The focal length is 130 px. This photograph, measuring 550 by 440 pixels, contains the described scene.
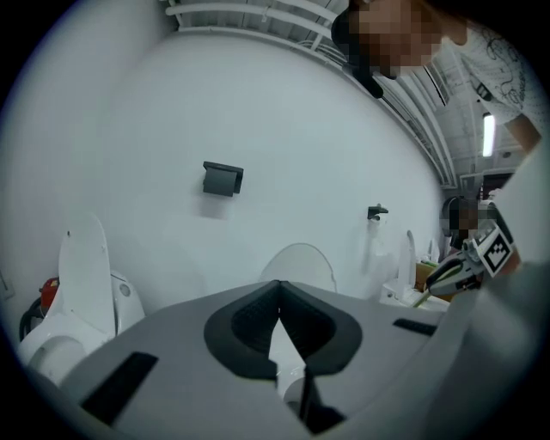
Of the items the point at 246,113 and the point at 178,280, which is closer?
the point at 178,280

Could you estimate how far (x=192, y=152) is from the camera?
0.55m

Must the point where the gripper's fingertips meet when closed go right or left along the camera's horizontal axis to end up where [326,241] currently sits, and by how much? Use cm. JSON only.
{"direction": "right", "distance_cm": 30.9}

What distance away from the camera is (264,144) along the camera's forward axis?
0.65m

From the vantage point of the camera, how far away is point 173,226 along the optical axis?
1.749 ft

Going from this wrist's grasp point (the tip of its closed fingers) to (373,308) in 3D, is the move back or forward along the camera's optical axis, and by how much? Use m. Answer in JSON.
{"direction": "back", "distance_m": 0.056}

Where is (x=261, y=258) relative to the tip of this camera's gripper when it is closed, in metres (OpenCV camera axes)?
(-0.089, 0.153, 0.555)

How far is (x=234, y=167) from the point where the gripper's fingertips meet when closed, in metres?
0.53

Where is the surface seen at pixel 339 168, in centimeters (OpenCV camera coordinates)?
(43.1, -35.3, 80.6)

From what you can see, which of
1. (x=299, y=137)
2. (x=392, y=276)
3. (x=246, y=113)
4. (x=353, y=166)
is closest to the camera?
(x=246, y=113)

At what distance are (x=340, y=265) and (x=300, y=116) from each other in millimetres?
1048

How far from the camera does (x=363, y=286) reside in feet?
3.08

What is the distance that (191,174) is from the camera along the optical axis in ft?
1.80

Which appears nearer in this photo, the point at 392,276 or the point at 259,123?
the point at 259,123

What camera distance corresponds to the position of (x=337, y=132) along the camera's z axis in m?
0.80

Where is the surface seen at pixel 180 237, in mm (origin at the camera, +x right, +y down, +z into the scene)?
(-469, 90, 546)

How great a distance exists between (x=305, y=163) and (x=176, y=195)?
0.72 m

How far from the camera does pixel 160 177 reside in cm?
50.0

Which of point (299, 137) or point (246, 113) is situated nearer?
point (246, 113)

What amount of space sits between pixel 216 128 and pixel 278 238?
2.236 ft

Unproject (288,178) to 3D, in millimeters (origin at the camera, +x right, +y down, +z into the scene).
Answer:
(63, -227, 697)

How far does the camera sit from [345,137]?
0.82 meters

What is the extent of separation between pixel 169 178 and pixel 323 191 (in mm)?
855

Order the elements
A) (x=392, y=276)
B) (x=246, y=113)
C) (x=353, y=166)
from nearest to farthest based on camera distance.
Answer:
1. (x=246, y=113)
2. (x=353, y=166)
3. (x=392, y=276)

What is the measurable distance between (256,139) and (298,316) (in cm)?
76.3

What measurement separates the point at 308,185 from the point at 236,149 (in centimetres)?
44.2

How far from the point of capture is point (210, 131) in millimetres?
562
